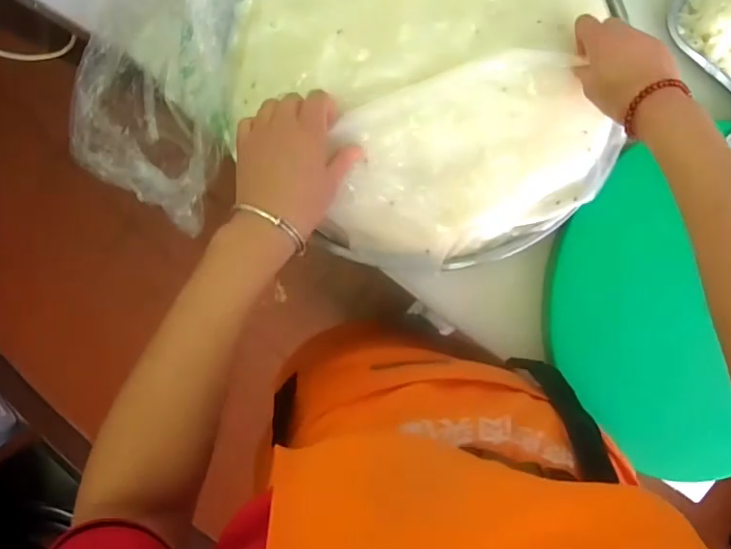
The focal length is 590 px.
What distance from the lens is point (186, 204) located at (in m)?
0.540

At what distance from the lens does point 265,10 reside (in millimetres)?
524

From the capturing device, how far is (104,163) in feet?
1.650

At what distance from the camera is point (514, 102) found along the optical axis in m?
0.528

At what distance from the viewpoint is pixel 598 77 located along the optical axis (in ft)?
1.497

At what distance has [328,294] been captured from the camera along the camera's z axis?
4.819 feet

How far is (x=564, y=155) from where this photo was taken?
53.6 centimetres

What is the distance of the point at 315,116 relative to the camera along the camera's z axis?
47.0 cm
